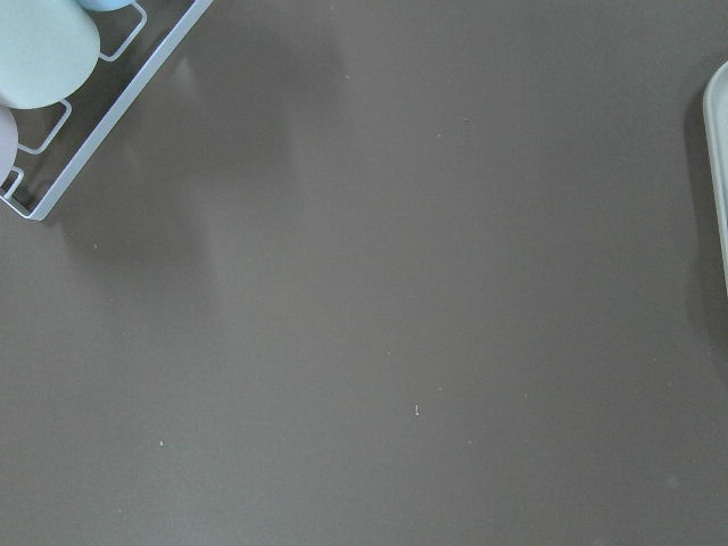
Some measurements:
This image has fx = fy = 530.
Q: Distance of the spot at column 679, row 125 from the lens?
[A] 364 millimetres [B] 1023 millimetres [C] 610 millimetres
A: A
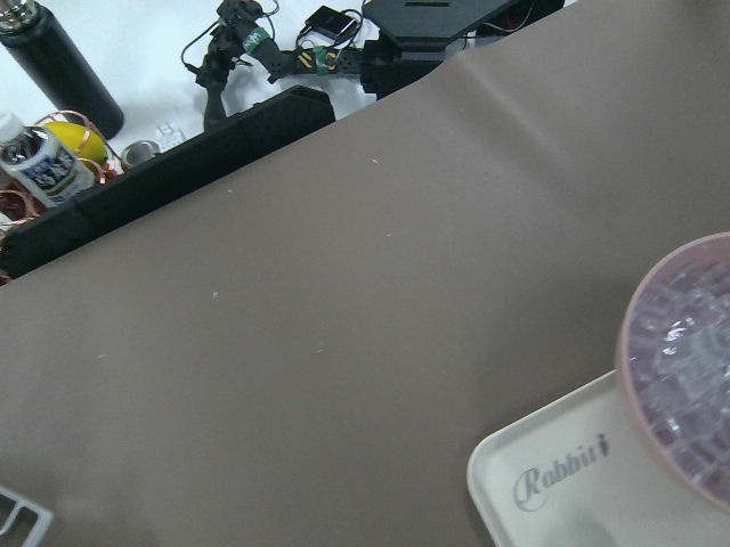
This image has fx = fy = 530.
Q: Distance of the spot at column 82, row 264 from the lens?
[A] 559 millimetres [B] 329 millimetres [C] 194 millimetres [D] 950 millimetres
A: A
